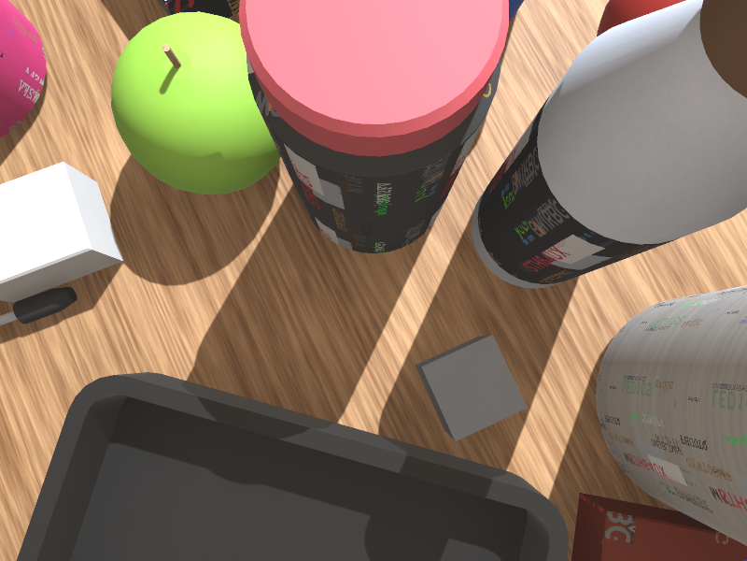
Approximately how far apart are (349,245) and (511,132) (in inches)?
3.73

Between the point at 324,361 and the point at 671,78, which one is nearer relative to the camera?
the point at 671,78

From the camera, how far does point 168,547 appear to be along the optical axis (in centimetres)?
21.5

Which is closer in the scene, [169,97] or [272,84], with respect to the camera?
[272,84]

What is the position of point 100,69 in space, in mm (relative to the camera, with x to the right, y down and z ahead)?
(-129, -99, 247)

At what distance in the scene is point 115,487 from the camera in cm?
21.8

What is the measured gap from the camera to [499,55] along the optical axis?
0.12 m

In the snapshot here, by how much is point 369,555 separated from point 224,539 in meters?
0.06

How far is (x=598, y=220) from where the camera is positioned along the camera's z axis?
132 mm

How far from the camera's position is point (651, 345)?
189mm

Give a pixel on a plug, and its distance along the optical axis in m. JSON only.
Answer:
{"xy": [40, 306], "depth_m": 0.222}

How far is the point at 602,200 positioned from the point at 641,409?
96 mm

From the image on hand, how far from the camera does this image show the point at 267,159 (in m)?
0.20

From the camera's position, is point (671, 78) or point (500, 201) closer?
point (671, 78)

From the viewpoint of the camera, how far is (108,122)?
0.24m

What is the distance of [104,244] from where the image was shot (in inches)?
8.68

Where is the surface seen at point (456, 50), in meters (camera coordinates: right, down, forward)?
(0.018, -0.049, 0.113)
